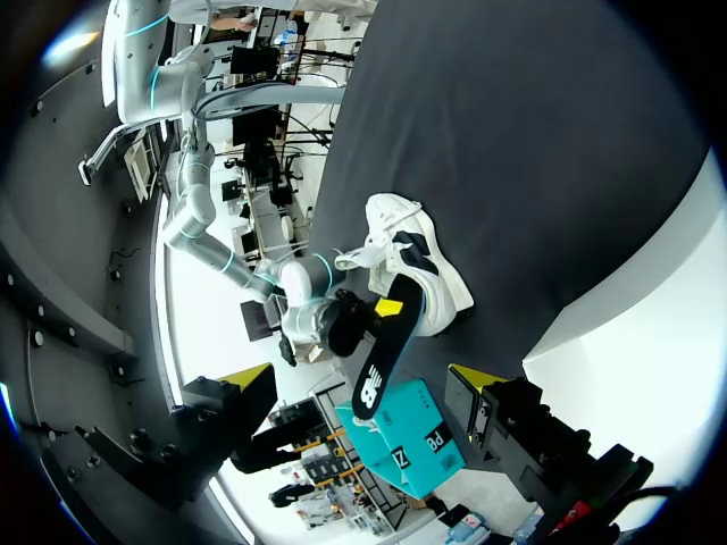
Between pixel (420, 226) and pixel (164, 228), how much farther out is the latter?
The additional distance from the camera to pixel (164, 228), beyond pixel (420, 226), is 0.136 m.

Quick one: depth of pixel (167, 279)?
Measured from the camera, pixel (167, 279) is 3.029 m away.

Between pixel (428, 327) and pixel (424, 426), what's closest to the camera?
For pixel (428, 327) versus pixel (424, 426), closer to the camera is pixel (428, 327).

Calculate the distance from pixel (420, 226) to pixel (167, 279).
The distance separating pixel (420, 226) and pixel (167, 279) is roughly 4.239 m.

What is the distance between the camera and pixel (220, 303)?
The picture puts pixel (220, 303) at a depth of 3.206 m.

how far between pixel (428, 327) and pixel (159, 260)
The direct distance between pixel (428, 327) and pixel (159, 260) works out to 4.185 m.

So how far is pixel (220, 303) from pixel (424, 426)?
Measured in 3D, the distance from pixel (220, 303) to pixel (424, 426) is 3.567 m.

